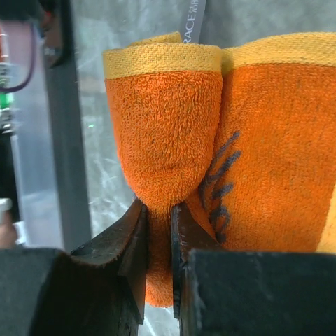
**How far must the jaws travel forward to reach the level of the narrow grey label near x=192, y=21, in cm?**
Something like 6.8 cm.

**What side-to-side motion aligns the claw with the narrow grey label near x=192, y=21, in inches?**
I'd say 0.6 in to the right.

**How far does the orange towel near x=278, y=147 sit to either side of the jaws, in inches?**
1.8 in to the right to line up with the orange towel near x=278, y=147.

